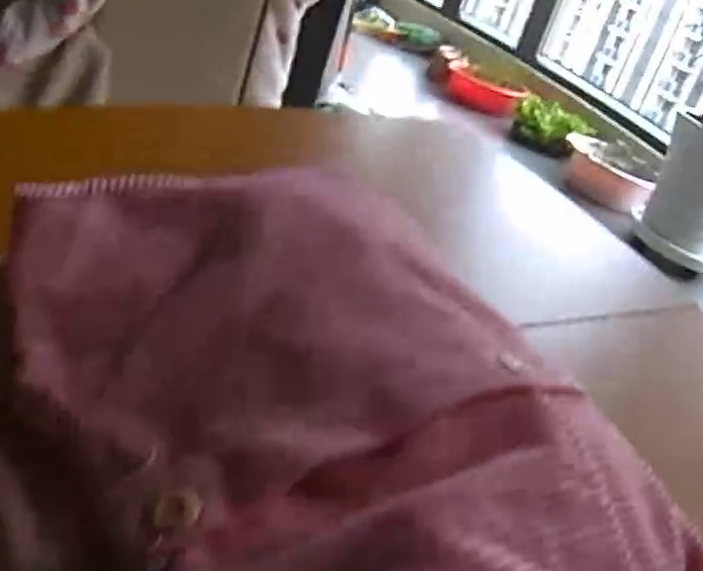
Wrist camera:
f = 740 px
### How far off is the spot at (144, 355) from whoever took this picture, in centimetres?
About 20.2 centimetres

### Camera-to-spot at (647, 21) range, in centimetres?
About 256.6 centimetres

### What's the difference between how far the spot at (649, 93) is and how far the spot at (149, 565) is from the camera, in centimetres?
About 244.5 centimetres

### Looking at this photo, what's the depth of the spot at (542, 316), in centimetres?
About 36.8 centimetres

